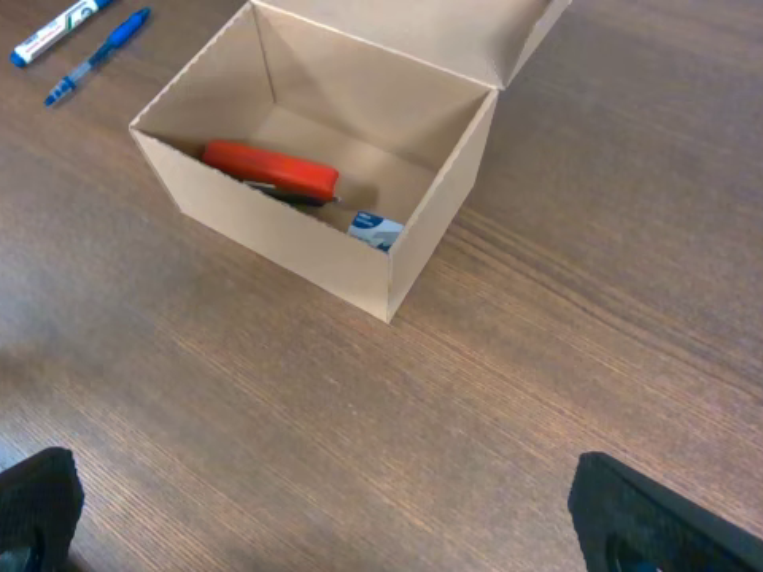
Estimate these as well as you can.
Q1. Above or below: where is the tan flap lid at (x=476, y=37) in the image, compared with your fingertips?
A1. The tan flap lid at (x=476, y=37) appears above the fingertips in the image.

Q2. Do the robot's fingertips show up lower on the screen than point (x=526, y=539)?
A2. No.

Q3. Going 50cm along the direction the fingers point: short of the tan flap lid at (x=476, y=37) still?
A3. No

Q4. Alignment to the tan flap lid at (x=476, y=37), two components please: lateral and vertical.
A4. Shift 9.6cm to the right and 7.9cm up.

